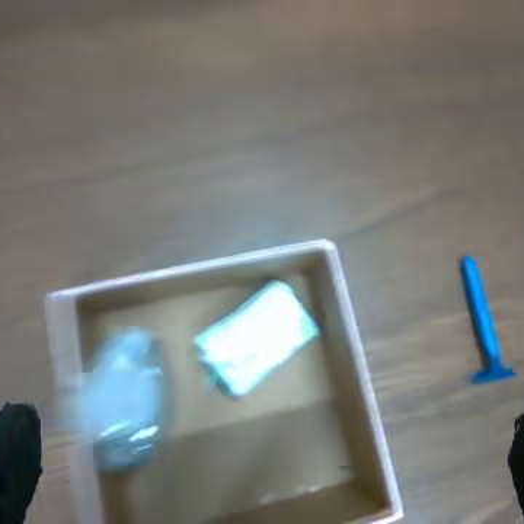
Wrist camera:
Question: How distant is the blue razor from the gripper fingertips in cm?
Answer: 39.6 cm.

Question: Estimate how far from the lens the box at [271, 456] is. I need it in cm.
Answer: 39.2 cm.

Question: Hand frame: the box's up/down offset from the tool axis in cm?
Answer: 24.4 cm down.

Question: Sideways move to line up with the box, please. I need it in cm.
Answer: 0.7 cm to the left.

